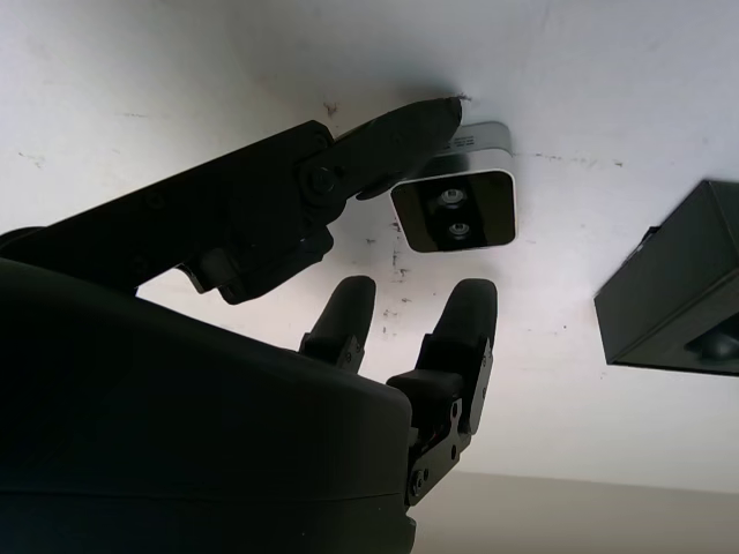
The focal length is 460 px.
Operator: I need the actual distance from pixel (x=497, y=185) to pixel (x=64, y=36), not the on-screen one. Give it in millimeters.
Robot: about 144 mm
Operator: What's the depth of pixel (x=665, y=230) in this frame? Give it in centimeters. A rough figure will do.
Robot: about 18 cm
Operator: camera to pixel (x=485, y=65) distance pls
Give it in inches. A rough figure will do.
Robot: about 5 in
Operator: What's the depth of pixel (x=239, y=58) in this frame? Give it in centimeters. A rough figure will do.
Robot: about 14 cm
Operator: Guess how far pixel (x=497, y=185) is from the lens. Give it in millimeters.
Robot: about 146 mm
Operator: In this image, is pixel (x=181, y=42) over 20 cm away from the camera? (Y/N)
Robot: N
